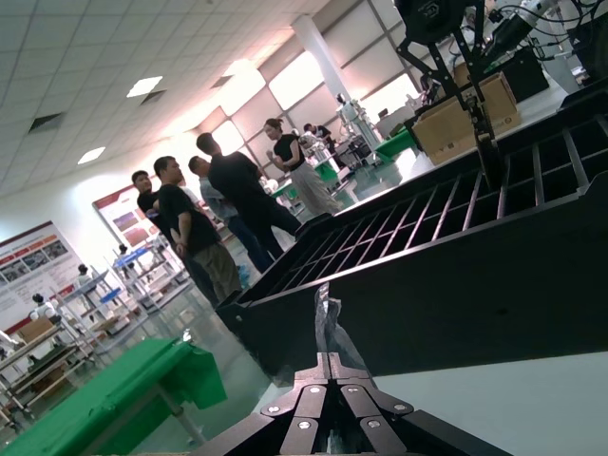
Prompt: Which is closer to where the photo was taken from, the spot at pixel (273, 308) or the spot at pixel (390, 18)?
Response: The spot at pixel (273, 308)

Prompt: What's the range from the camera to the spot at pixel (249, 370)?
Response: 8.2 feet

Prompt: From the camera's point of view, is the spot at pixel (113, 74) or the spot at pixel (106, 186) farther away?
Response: The spot at pixel (106, 186)

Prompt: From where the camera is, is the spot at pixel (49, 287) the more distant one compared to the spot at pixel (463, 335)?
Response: Yes

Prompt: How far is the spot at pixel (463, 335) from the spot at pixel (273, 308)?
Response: 0.8 feet

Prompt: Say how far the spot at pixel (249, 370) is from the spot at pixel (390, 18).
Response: 21.0 feet

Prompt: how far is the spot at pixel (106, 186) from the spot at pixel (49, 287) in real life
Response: 6.9 feet

